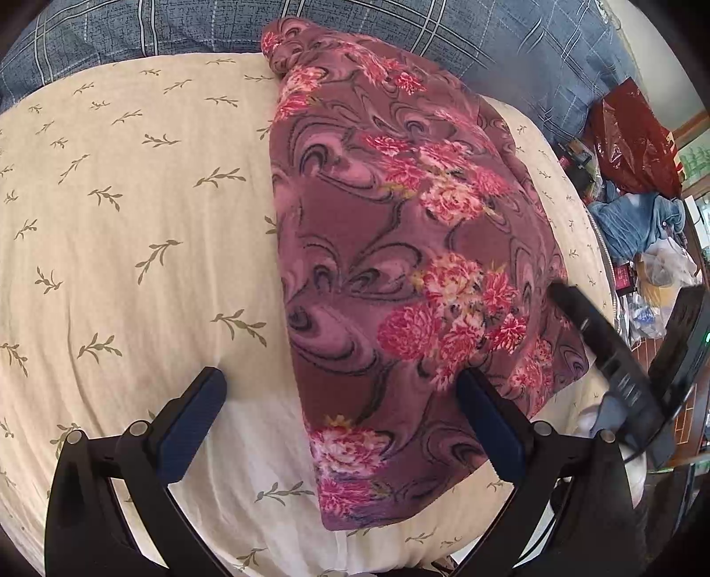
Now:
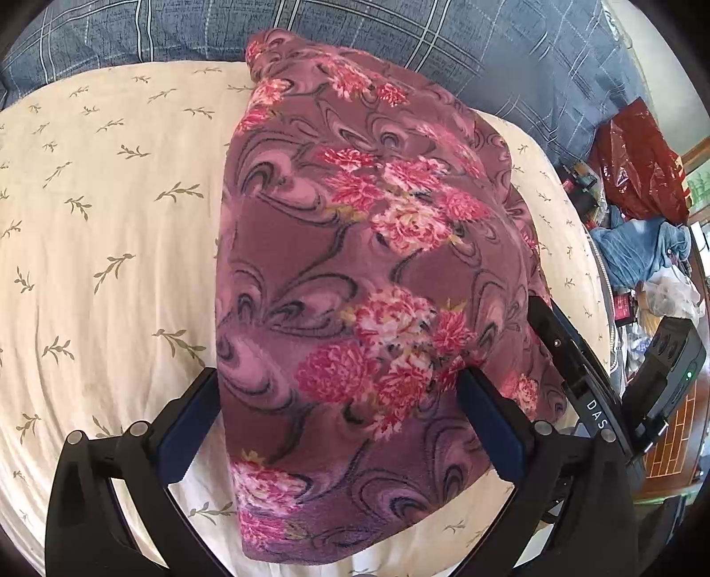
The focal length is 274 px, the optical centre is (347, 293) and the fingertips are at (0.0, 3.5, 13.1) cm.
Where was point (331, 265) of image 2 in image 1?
[395, 236]
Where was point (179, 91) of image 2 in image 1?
[195, 82]
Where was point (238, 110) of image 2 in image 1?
[262, 98]
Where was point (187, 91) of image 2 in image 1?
[204, 81]
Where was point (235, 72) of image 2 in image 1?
[249, 62]
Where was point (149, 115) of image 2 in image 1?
[168, 105]
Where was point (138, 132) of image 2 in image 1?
[161, 122]
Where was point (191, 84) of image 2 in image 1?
[207, 75]
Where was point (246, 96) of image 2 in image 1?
[267, 85]
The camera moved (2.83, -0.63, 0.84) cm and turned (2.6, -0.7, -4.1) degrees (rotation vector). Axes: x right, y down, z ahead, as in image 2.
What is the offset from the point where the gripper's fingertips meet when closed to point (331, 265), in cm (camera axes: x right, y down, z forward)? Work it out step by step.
In image 1: (395, 236)
Lens distortion: small
Without the rotation = (395, 236) rotated by (-2.6, 0.7, 4.1) degrees = (402, 252)
Shift in x = 402 − 331 = 71 px
Pixels from centre = 402 − 347 = 55 px
Depth = (focal length × move right − pixels from centre × move ahead) / shift = (274 × 2.83 − 55 × 0.84) / 71 = (775.42 − 46.2) / 71 = 729.22 / 71 = 10.3 cm
Right of the camera = (x − centre x) × depth / focal length = (331 − 347) × 10.3 / 274 = -0.6 cm
Down from the camera = (y − centre y) × depth / focal length = (265 − 293) × 10.3 / 274 = -1.1 cm
From the fingertips = (right, down, depth) − fingertips = (-0.6, -1.1, 10.3) − (0.0, 3.5, 13.1) = (-0.6, -4.6, -2.8) cm
If I closed now, would that point be between the fingertips? no
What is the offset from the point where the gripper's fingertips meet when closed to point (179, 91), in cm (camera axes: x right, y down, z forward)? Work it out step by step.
In image 1: (195, 82)
Lens distortion: too large to triangulate
Depth ≈ 14.0 cm
Right of the camera ≈ -13.3 cm
Down from the camera ≈ -16.0 cm
From the fingertips = (right, down, depth) − fingertips = (-13.3, -16.0, 14.0) − (0.0, 3.5, 13.1) = (-13.3, -19.5, 0.9) cm
If I closed now, would that point be between the fingertips? no
